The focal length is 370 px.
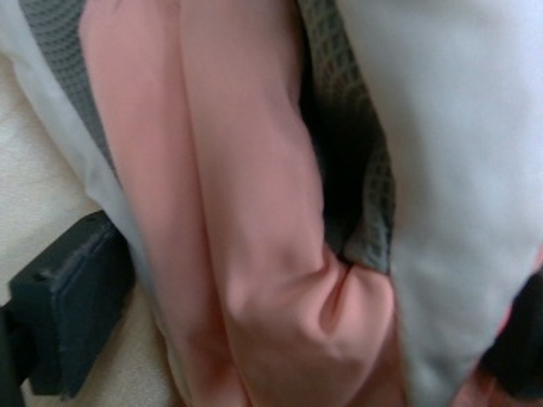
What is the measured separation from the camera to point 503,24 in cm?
5.2

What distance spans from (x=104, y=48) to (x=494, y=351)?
0.314 feet

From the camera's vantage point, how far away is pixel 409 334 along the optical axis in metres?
0.064

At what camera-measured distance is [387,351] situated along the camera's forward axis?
6.5cm

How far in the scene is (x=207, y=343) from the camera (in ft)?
0.244

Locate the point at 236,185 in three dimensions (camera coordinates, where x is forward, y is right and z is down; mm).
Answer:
(63, -6, -3)

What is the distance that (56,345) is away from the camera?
0.198 feet

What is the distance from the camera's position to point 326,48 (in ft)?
0.202

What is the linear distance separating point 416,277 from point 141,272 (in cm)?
5.8

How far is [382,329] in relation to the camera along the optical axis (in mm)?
63

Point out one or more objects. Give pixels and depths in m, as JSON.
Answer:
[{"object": "gloves", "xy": [240, 170], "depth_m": 0.063}]

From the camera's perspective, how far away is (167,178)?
70 mm

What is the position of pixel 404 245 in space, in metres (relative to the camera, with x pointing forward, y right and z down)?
(0.062, 0.022, 0.007)

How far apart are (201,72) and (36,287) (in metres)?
0.046

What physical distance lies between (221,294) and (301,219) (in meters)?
0.020
